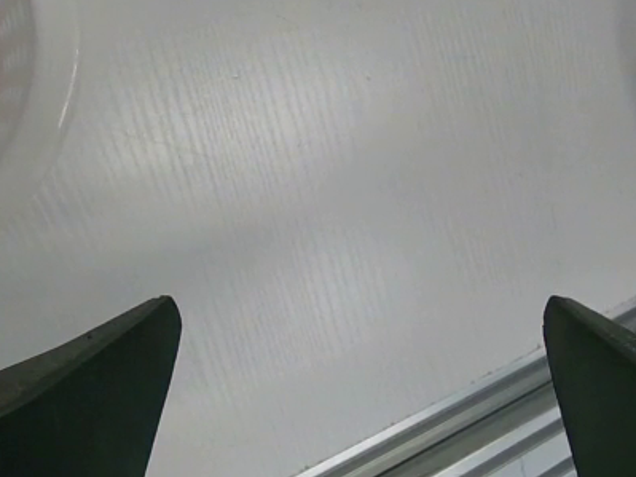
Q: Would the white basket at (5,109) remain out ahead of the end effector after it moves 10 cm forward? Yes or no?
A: no
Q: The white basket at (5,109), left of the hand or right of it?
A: left
